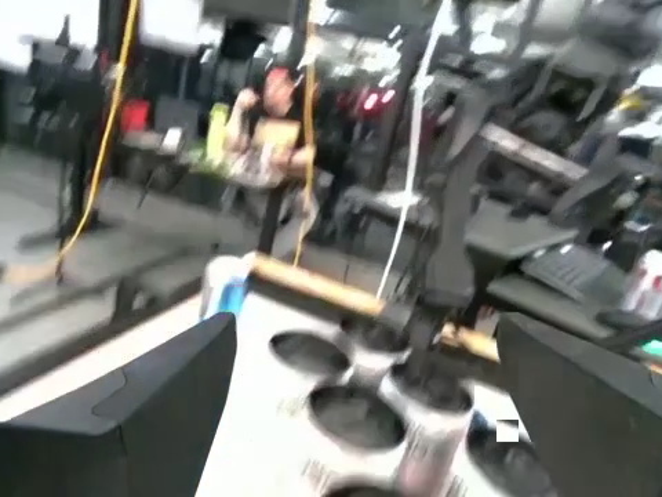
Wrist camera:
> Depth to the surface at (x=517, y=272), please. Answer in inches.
roughly 40.6 in
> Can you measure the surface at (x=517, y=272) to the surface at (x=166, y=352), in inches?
roughly 41.6 in
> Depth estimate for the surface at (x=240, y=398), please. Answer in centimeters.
roughly 51.5 cm
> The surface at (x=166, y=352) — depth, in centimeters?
roughly 8.0 cm
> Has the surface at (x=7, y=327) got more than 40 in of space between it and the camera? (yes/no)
yes
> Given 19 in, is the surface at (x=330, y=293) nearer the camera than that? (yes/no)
no
